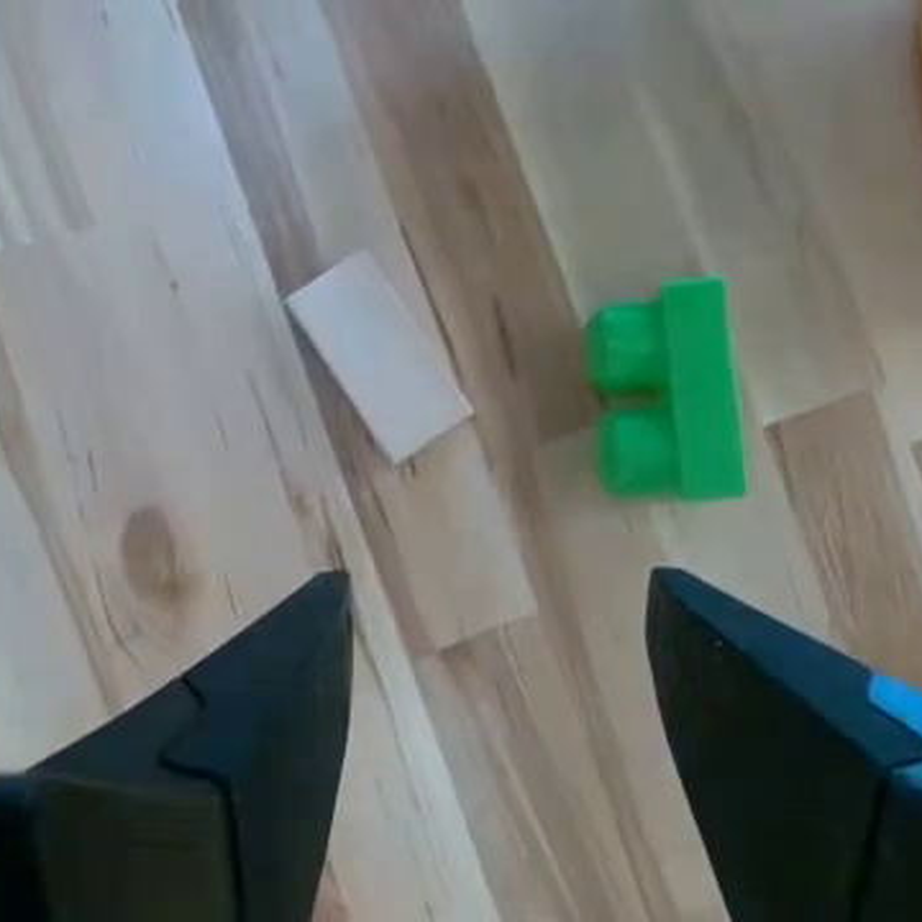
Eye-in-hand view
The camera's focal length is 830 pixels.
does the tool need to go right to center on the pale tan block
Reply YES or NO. NO
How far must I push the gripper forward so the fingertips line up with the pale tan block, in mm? 152
